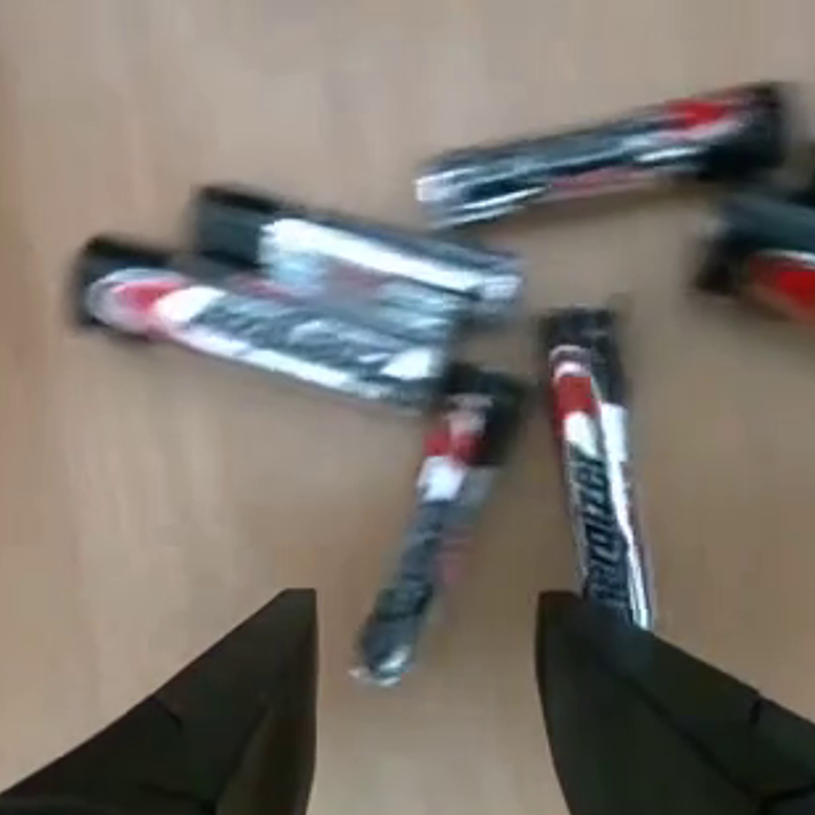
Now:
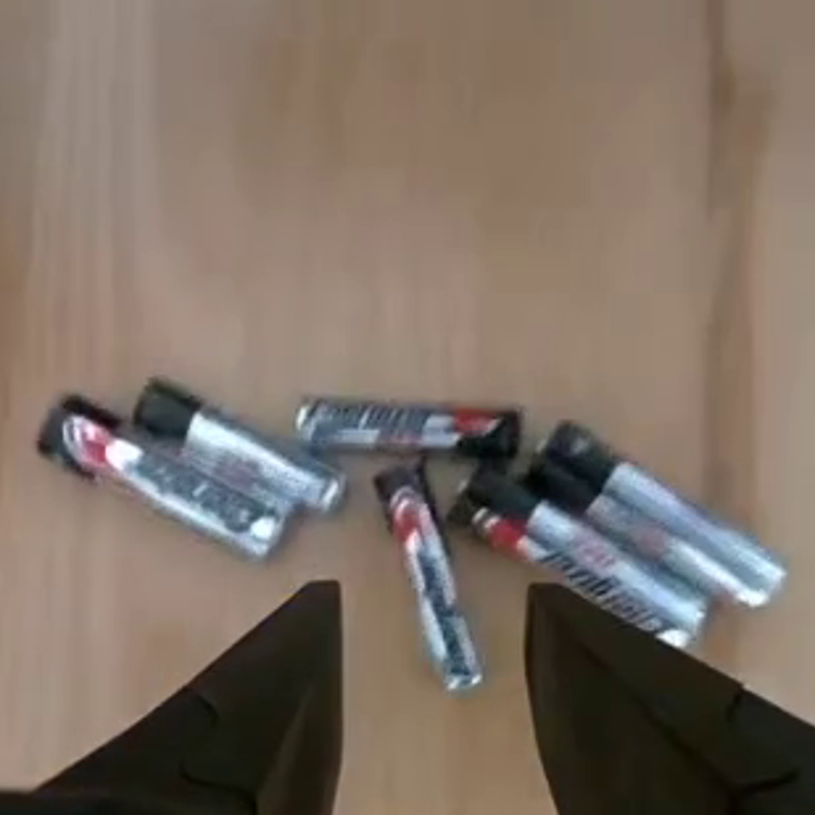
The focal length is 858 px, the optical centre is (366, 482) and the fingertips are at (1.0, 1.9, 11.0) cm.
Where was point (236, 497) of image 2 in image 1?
[353, 332]
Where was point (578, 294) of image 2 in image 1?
out of view
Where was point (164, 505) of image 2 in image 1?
[253, 364]
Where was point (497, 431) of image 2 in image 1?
[749, 123]
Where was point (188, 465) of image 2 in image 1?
[278, 299]
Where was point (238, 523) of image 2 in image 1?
[365, 368]
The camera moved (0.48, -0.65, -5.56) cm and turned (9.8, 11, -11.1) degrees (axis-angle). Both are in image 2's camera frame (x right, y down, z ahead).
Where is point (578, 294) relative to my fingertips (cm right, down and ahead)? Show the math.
In image 1: out of view, so can't triangulate
Depth by eye ≈ 18.0 cm
Right of the camera = (x − centre x) × depth ÷ focal length = (578 − 366) × 18.0 ÷ 858 = 4.4 cm
Down from the camera = (y − centre y) × depth ÷ focal length = (294 − 482) × 18.0 ÷ 858 = -3.9 cm
Offset = (right, down, depth) − fingertips = (4.4, -3.9, 18.0) − (1.0, 1.9, 11.0) = (3.4, -5.8, 7.0) cm
Between the fingers? no
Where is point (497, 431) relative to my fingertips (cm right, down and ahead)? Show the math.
In image 1: (749, 123)
Lens distortion: small
Corrected for the turn = (749, 123) rotated by (-9.8, -11, 11.1) degrees = (594, 358)
Shift in x = 594 − 497 = 97 px
Pixels from centre = 594 − 366 = 228 px
Depth = (focal length × move right − pixels from centre × move ahead) ÷ shift = (858 × 0.48 − 228 × (-5.56)) ÷ 97 = (411.84 − (-1267.68)) ÷ 97 = 1679.52 ÷ 97 = 17.3 cm
Right of the camera = (x − centre x) × depth ÷ focal length = (497 − 366) × 17.3 ÷ 858 = 2.6 cm
Down from the camera = (y − centre y) × depth ÷ focal length = (431 − 482) × 17.3 ÷ 858 = -1.0 cm
Offset = (right, down, depth) − fingertips = (2.6, -1.0, 17.3) − (1.0, 1.9, 11.0) = (1.6, -2.9, 6.3) cm
Between the fingers? no
